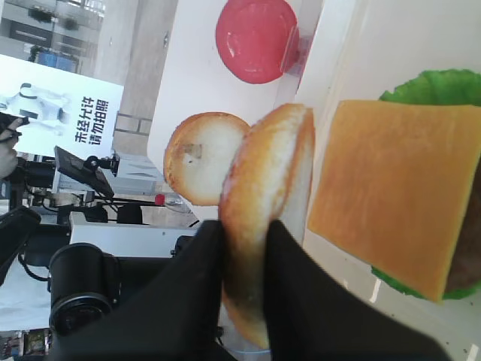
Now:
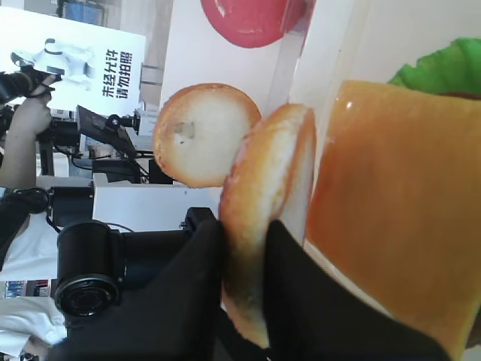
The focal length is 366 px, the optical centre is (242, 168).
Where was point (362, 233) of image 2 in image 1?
[360, 213]
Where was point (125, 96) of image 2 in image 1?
[98, 143]
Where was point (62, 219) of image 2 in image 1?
[35, 258]
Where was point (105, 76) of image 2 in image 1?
[79, 122]
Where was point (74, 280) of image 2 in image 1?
[69, 299]
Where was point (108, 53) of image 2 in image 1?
[84, 100]
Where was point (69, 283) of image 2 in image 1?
[64, 302]
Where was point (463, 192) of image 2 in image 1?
[436, 168]
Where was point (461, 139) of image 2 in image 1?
[432, 132]
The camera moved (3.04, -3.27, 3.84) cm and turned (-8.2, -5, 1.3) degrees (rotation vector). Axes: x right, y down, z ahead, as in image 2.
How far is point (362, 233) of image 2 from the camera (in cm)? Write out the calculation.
Same point in image 1: (360, 213)
Lens distortion: small
Corrected for the turn = (360, 213) rotated by (8.2, 5, -1.3) degrees = (396, 158)
Parallax in y = 158 - 233 = -75 px
Pixels from centre = 158 - 168 = -10 px
Depth = (focal length · move down - pixels from centre · move ahead) / parallax = (366 · (-3.27) - (-10) · 3.84) / (-75) = (-1196.82 - (-38.4)) / (-75) = -1158.42 / (-75) = 15.4 cm
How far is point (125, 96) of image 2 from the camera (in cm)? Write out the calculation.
Same point in image 1: (98, 143)
Lens distortion: small
Corrected for the turn = (98, 143) rotated by (8.2, 5, -1.3) degrees = (130, 94)
Parallax in x = 130 - 125 = 5 px, too small to triangulate
Depth ≈ 293.3 cm
